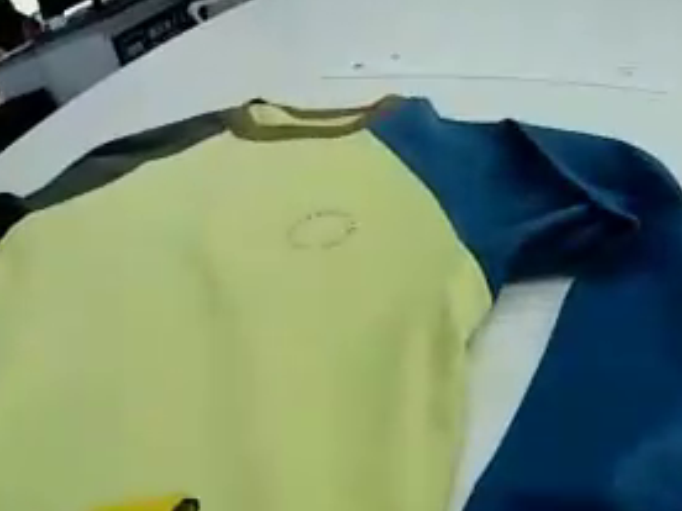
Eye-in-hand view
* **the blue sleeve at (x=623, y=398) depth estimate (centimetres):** 13.7
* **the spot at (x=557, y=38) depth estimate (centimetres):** 43.4
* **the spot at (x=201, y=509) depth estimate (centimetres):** 15.0
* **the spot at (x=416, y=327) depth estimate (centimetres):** 18.9
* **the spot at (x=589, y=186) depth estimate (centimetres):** 19.0
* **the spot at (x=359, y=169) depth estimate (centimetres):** 28.7
